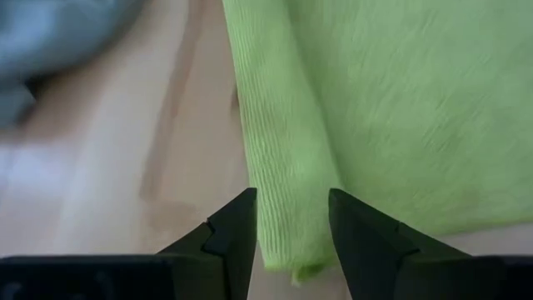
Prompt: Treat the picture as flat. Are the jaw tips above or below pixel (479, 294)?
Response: above

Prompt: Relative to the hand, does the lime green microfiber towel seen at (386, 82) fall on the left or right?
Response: right

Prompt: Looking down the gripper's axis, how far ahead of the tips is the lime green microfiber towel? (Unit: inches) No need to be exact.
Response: 2 inches

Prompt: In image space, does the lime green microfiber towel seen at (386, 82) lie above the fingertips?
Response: yes

